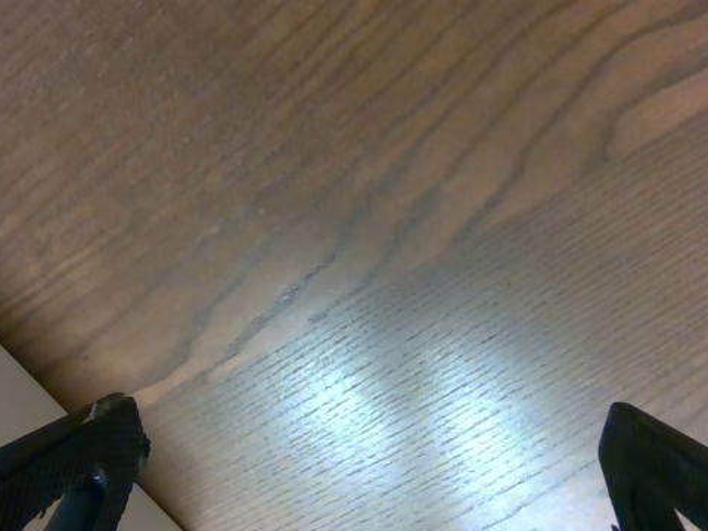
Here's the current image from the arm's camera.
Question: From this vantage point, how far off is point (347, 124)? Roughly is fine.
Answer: approximately 21 cm

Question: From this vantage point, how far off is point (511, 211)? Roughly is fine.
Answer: approximately 22 cm

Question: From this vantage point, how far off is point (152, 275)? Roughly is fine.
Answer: approximately 23 cm

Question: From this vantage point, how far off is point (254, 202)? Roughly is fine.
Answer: approximately 22 cm

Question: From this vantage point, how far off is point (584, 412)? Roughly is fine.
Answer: approximately 25 cm

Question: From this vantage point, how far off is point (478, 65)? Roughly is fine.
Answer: approximately 20 cm

